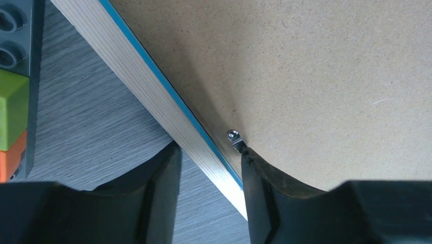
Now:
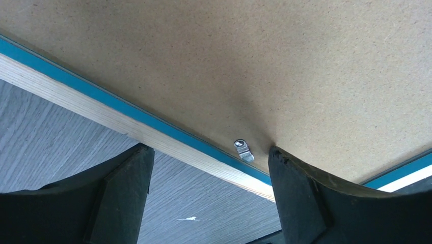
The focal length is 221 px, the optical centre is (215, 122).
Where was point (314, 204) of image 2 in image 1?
on the gripper
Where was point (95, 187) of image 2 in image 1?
on the gripper
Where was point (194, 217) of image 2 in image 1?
out of view
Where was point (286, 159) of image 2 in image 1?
on the gripper
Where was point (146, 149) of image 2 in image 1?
on the gripper
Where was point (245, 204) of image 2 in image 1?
out of view
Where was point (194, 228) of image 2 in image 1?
out of view
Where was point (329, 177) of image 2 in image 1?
on the gripper
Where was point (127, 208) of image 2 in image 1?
on the gripper
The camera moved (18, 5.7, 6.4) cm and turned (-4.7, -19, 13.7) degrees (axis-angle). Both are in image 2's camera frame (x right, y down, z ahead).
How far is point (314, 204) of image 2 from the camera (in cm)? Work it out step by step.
Match in image 1: it moves with the camera, so can't triangulate
Estimated depth: about 8.3 cm
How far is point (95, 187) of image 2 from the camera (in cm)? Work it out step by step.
Match in image 1: it moves with the camera, so can't triangulate
Estimated depth: about 7.7 cm
